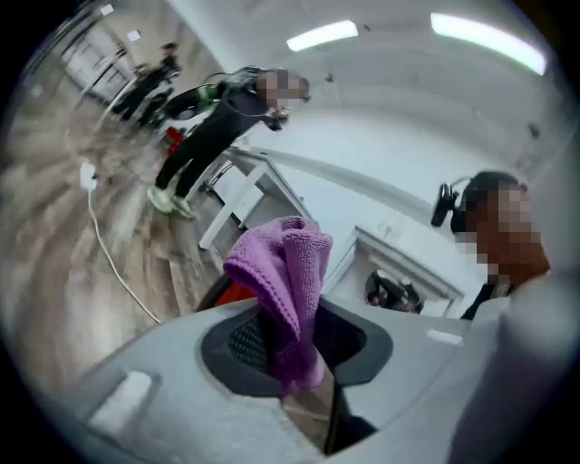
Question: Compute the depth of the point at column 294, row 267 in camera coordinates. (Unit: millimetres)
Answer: 80 millimetres

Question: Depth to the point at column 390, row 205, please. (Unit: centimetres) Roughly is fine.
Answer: 119 centimetres

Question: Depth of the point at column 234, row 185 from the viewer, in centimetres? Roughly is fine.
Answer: 262 centimetres

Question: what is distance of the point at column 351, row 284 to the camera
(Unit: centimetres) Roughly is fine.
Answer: 114 centimetres

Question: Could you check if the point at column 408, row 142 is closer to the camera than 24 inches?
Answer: No

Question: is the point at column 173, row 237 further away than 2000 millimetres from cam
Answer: No

